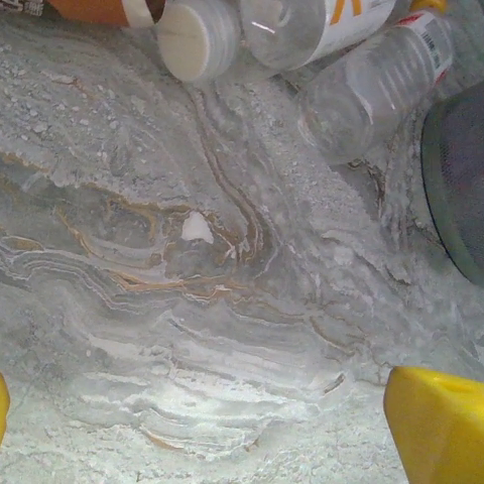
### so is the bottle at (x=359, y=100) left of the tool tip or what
Nope.

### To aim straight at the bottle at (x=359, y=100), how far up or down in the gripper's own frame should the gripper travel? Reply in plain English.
Looking through the wrist camera, the vertical separation between the gripper's forward line and the bottle at (x=359, y=100) is 0.045 meters up.

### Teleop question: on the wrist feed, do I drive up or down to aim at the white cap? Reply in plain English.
In my own camera frame, to point at the white cap I have to go up.

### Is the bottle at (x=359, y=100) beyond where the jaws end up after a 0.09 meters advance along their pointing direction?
Yep.

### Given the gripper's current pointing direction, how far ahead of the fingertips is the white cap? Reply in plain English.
Moving straight along its axis, the tool tip reaches the level of the white cap after 0.146 meters.

